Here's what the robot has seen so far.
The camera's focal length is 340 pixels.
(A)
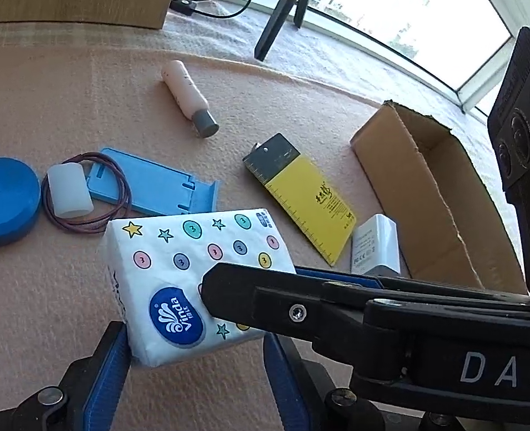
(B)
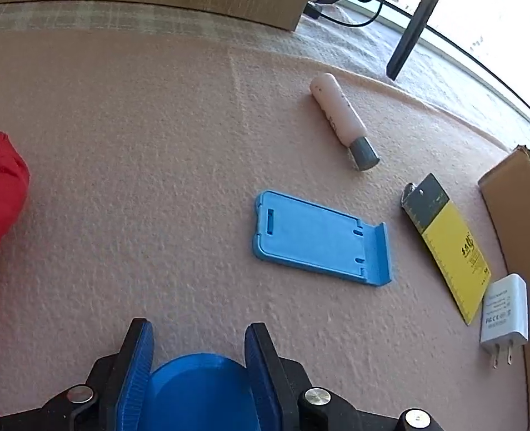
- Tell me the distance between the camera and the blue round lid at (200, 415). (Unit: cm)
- 10 cm
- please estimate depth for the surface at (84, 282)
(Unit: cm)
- 12 cm
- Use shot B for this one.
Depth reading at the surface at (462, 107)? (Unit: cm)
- 40 cm
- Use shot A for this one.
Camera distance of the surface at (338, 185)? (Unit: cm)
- 30 cm
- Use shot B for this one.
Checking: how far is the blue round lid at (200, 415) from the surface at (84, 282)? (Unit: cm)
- 7 cm
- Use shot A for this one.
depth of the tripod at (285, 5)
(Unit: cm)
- 34 cm
